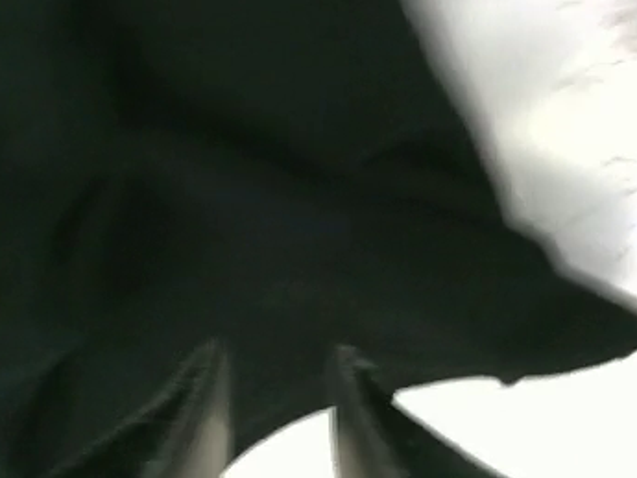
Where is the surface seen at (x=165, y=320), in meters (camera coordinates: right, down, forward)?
(-0.047, 0.025, 0.221)

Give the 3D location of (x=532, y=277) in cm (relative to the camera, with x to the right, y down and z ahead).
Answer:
(6.3, 1.1, 21.5)

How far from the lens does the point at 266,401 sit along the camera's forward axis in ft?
0.809

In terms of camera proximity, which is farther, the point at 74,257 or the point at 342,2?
the point at 74,257

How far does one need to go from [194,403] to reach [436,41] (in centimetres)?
12.5

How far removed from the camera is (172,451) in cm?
8.9

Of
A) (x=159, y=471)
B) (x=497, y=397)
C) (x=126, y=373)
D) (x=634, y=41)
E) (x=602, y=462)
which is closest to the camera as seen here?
(x=159, y=471)

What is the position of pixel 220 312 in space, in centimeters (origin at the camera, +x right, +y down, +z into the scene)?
(-3.0, 2.3, 22.1)

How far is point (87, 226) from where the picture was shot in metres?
0.196

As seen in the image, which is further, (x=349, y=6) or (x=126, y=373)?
(x=126, y=373)

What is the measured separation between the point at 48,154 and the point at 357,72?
83 mm

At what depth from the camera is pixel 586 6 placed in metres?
0.192

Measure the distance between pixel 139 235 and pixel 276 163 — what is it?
4.4 cm

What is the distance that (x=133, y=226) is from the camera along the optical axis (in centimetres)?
19.8

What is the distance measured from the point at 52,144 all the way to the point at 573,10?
5.52 inches

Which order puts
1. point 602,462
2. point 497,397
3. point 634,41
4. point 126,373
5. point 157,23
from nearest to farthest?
point 157,23 < point 634,41 < point 126,373 < point 497,397 < point 602,462

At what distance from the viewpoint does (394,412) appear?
0.105 metres

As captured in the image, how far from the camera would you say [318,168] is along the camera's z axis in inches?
7.61

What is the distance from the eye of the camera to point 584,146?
0.217m

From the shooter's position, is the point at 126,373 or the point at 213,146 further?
the point at 126,373

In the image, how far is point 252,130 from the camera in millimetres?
187

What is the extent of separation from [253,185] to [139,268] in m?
0.045

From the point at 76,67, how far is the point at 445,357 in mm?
137
